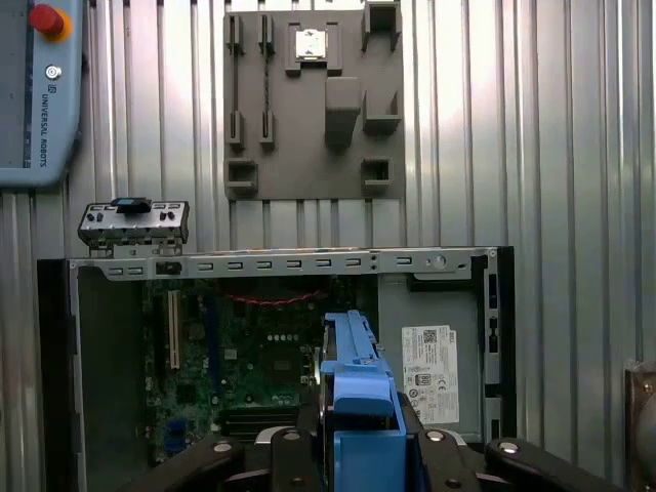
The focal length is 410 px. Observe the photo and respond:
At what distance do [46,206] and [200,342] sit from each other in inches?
9.68

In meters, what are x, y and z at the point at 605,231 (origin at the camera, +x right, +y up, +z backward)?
(0.328, 0.024, -0.474)

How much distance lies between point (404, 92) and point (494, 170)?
0.14 metres

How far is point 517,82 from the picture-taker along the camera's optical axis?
1.553ft

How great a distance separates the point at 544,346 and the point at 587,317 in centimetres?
6.2

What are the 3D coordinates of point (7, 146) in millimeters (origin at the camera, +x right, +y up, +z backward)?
(-354, 116, -442)

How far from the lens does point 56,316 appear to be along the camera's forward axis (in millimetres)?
304

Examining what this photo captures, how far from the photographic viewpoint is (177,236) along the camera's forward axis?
1.140 feet

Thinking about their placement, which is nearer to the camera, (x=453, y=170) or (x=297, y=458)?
(x=297, y=458)

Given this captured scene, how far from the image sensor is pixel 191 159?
47.6cm

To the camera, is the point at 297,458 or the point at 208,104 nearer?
the point at 297,458

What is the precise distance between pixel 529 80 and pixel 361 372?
0.47 m

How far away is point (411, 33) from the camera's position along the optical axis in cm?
47.3

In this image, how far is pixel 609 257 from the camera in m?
0.47

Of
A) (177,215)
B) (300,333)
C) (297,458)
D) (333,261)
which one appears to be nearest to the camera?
(297,458)

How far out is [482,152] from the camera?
0.47 metres

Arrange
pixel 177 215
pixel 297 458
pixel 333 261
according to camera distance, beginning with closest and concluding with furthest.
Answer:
pixel 297 458
pixel 333 261
pixel 177 215

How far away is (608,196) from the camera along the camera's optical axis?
0.47 m

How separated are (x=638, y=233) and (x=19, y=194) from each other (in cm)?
73.3

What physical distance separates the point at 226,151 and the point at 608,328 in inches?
19.47

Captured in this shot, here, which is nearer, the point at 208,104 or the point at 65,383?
the point at 65,383

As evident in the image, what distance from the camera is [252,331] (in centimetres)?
45.7

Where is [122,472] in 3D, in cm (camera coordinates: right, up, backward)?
(-20.0, -21.5, -39.0)
